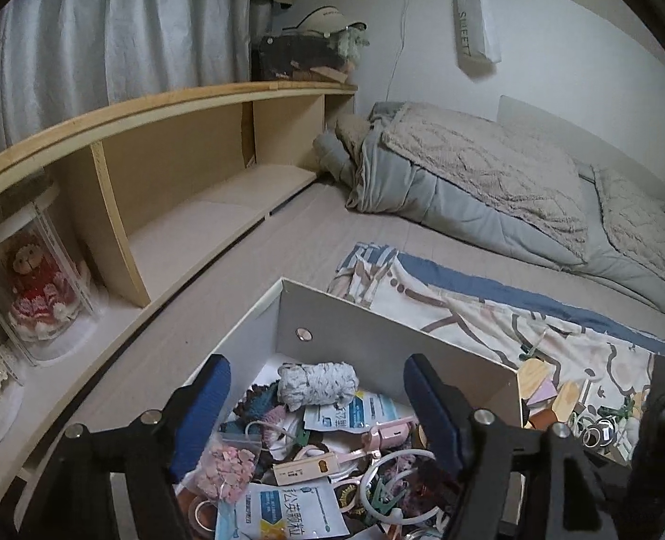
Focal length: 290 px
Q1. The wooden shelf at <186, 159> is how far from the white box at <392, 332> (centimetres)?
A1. About 66.6 cm apart.

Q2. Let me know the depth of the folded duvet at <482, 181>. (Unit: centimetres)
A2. 66.2 cm from the camera.

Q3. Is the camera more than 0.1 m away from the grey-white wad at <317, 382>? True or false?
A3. True

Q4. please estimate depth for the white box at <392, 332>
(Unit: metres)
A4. I'd say 0.266 m.

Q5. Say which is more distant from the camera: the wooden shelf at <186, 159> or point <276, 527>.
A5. The wooden shelf at <186, 159> is farther.

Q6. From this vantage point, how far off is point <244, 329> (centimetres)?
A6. 23.2 cm.

